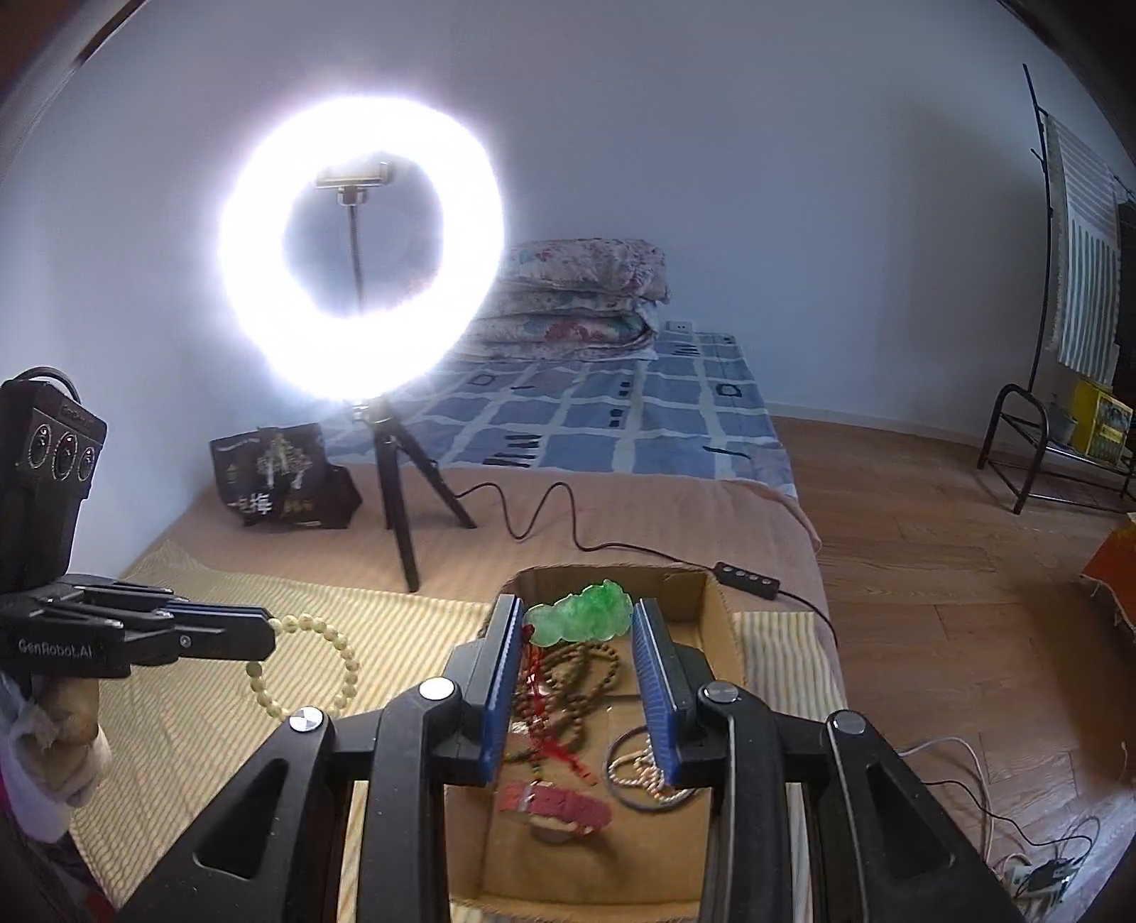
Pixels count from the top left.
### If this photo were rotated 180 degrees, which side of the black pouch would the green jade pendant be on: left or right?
left

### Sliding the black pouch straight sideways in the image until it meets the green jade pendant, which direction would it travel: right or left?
right

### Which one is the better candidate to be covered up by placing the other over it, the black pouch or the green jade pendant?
the green jade pendant

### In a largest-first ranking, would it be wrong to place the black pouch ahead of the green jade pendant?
no

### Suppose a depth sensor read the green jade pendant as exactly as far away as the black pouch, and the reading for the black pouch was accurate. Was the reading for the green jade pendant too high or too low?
too high

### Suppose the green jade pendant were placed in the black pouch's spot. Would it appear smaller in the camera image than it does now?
yes

